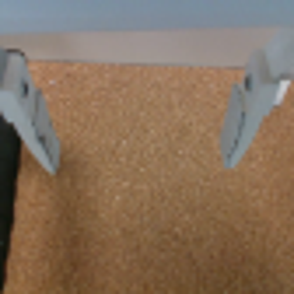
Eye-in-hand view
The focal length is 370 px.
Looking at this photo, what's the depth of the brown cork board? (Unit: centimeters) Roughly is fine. approximately 40 cm
